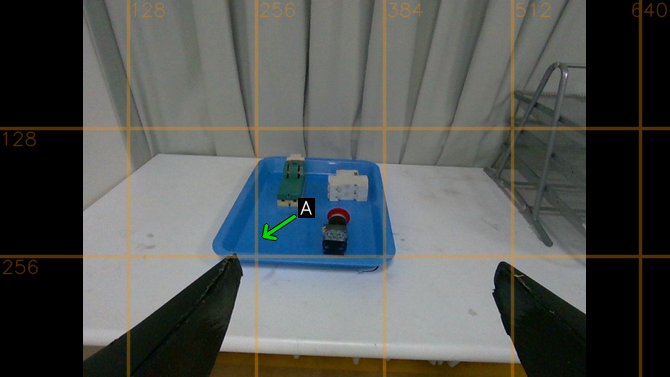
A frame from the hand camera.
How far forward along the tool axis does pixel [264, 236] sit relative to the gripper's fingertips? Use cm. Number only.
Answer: 32.8
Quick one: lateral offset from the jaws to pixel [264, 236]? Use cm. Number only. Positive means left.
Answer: +12.2
